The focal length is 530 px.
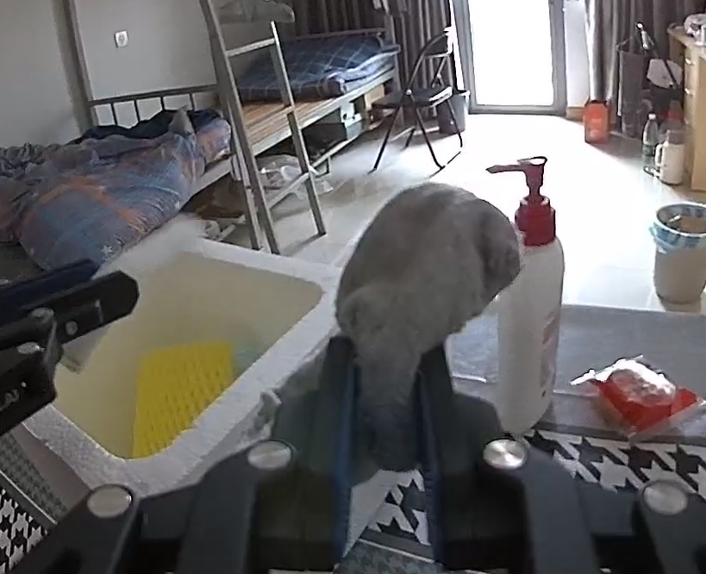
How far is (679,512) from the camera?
63mm

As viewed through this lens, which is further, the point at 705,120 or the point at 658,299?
the point at 705,120

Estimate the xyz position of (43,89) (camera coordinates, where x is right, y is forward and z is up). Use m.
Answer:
(-1.555, 2.162, 0.918)

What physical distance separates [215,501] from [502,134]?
3.583 m

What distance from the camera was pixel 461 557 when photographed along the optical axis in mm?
71

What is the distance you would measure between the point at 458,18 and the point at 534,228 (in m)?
3.717

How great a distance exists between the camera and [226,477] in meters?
0.077

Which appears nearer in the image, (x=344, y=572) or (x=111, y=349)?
(x=344, y=572)

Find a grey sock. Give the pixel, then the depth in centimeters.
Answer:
[419, 287], 11.0 centimeters

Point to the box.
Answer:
(290, 364)

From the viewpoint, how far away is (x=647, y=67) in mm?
2560

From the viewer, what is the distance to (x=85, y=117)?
243.8 centimetres

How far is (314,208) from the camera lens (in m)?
2.394

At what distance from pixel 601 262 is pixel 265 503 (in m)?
2.064

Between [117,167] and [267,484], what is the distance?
5.523 ft

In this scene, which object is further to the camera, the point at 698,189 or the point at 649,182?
the point at 649,182

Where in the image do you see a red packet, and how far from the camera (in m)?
[639,390], 0.348 m

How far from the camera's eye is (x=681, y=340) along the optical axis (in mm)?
410

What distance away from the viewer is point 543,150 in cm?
299.7

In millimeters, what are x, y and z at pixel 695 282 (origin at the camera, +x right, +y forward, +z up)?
(1137, 1506, -17)
